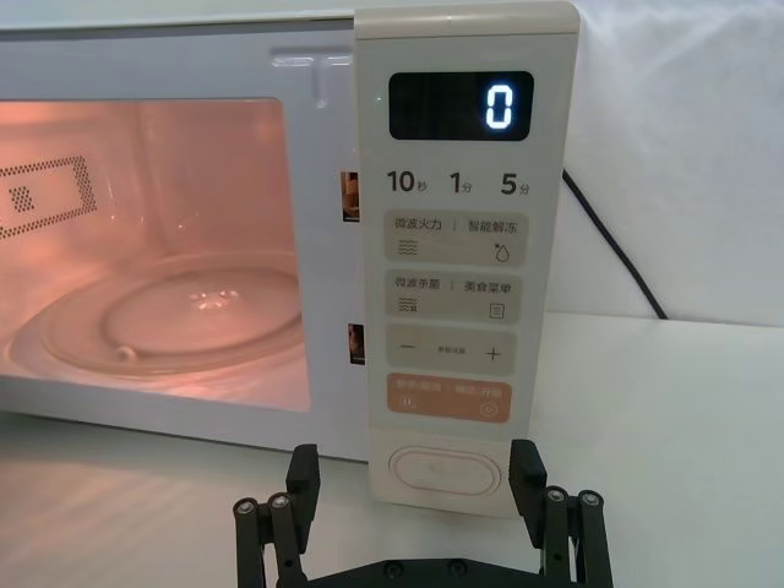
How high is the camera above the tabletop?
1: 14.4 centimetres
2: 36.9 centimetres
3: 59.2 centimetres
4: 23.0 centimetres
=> 4
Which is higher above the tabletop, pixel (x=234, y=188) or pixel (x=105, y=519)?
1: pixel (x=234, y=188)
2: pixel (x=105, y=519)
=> 1
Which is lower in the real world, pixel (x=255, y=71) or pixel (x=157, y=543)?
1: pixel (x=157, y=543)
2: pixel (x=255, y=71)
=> 1
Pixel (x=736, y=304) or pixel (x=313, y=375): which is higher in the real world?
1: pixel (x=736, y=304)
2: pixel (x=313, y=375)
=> 2
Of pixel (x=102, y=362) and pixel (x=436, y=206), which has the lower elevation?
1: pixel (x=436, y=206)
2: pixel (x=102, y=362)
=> 2
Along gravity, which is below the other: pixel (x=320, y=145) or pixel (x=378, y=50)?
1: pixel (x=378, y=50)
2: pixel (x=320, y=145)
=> 2
